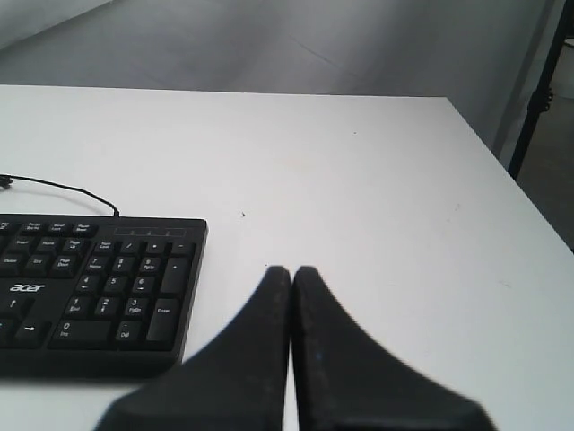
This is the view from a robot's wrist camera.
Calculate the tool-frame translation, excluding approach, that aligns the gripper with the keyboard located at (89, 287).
Move 0.14m to the left and 0.09m down.
